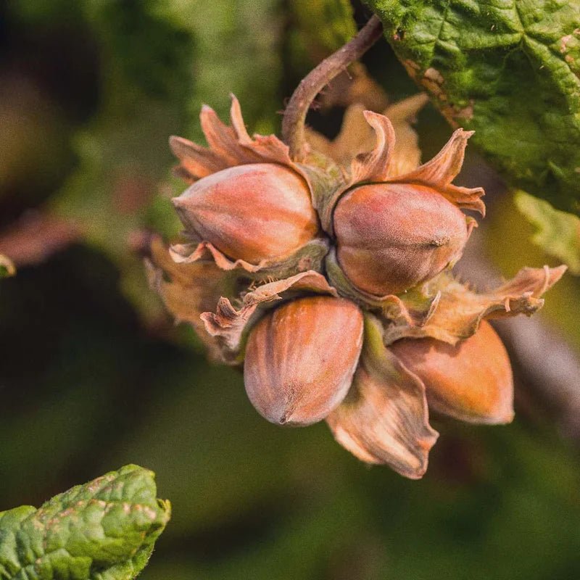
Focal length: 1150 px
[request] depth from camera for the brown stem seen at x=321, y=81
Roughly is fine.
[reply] 156 millimetres
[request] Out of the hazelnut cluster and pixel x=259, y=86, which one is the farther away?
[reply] Pixel x=259, y=86
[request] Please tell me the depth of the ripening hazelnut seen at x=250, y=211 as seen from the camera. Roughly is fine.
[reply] 148 millimetres
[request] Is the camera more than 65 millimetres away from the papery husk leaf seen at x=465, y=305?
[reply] Yes
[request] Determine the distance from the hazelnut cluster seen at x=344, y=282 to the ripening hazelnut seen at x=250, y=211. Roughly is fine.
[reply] 15 millimetres
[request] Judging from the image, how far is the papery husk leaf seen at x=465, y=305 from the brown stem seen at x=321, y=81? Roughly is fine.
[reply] 36 millimetres
